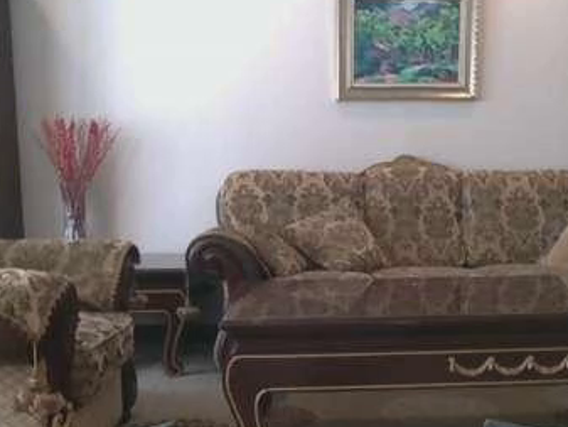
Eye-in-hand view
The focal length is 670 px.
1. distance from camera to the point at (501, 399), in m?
2.593
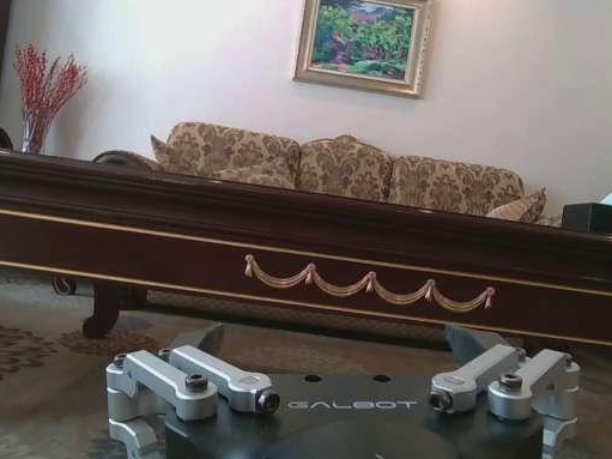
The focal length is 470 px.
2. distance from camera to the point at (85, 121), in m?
2.906
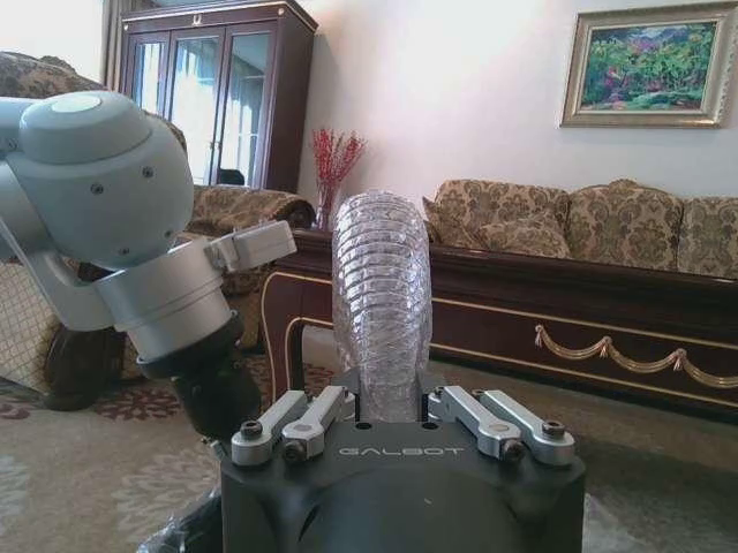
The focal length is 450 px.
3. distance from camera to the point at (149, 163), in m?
0.247
